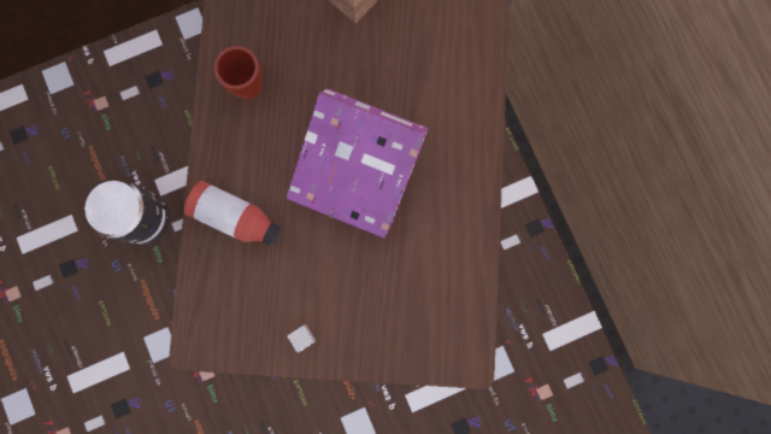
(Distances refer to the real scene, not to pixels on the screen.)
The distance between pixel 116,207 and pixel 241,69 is 10 inches.
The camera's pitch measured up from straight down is 7°.
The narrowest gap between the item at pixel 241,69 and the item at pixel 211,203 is 5 inches.
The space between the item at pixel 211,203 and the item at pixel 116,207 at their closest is 1 inch.
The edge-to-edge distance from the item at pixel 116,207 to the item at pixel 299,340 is 9 inches.
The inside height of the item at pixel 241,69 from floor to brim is 3 inches.
